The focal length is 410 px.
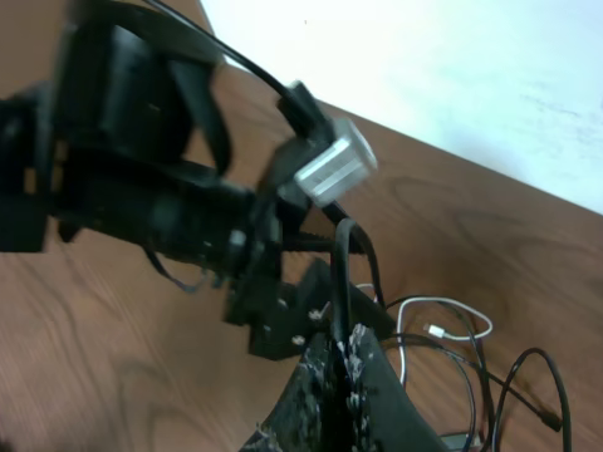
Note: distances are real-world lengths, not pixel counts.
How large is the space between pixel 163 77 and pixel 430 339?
0.41m

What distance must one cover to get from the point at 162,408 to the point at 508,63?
605 mm

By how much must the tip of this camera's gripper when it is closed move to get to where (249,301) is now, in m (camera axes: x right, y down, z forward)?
(-0.035, 0.007, 0.133)

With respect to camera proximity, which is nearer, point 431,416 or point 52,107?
point 52,107

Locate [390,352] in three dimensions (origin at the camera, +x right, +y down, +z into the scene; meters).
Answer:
(0.108, 0.152, 0.486)

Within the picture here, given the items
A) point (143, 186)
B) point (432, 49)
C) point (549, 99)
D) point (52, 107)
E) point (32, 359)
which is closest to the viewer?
point (52, 107)

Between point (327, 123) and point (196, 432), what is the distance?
429 mm

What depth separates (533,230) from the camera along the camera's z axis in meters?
0.53

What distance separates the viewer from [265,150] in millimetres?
784

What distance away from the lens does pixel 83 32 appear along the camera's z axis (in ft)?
0.60

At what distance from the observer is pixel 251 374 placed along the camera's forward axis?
1.700ft

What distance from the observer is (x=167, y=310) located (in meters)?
0.61

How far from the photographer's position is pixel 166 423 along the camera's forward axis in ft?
1.67

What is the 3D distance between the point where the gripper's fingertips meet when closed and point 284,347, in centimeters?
13.5

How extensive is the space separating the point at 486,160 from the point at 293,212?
1.516 ft

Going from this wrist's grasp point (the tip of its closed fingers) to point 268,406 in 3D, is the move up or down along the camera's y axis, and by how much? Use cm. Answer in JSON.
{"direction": "down", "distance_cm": 18.0}

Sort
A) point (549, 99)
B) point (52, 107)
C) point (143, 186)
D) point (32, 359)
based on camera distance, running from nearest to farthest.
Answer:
point (52, 107) < point (143, 186) < point (549, 99) < point (32, 359)

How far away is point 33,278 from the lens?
28.93 inches

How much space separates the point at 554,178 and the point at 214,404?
537 mm

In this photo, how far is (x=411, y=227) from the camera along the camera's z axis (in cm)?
58.7

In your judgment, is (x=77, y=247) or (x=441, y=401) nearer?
(x=441, y=401)

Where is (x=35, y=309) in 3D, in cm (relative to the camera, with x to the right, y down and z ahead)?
(-42.7, 13.5, 68.7)

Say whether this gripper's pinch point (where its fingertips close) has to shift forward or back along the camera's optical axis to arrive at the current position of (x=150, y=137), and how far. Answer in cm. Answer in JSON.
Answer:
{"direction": "forward", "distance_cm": 11.4}

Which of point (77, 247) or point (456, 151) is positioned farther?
point (77, 247)

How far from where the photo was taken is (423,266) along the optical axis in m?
0.54

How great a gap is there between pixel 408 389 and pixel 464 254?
0.645 feet

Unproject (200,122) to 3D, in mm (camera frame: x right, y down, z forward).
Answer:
(-53, -54, 218)
